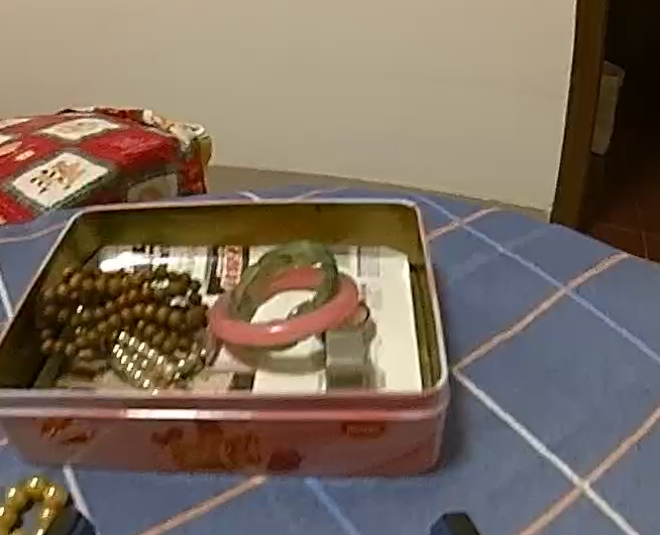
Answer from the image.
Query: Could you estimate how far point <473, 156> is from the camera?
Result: 1.459m
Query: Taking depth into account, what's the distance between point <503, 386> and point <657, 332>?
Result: 0.102m
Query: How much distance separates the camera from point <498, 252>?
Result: 0.374m
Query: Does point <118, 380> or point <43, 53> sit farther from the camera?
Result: point <43, 53>
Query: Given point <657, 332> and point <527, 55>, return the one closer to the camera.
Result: point <657, 332>
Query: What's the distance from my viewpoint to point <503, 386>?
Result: 0.289m
